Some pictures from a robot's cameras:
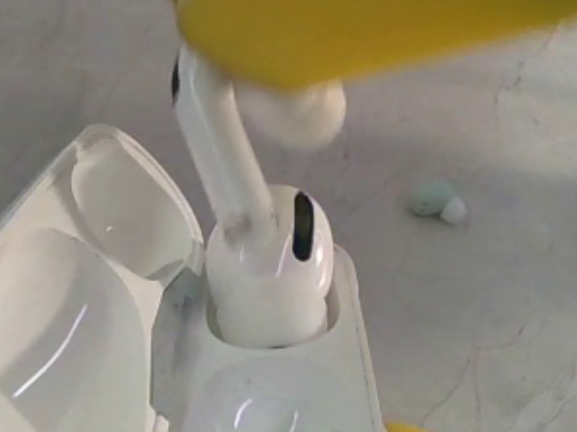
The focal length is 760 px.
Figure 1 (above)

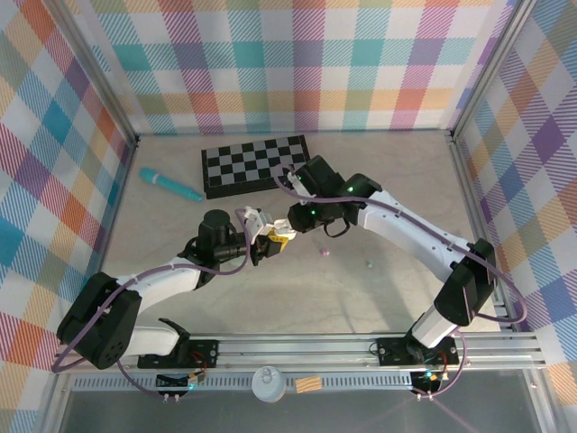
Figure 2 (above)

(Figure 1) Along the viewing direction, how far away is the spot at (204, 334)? Around 80 mm
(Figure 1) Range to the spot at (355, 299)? Around 88 mm
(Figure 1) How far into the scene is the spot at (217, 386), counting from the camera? Around 72 mm
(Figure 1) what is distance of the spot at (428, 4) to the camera Around 65 mm
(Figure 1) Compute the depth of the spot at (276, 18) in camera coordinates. Around 70 mm
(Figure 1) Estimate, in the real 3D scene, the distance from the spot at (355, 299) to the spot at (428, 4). Around 37 mm
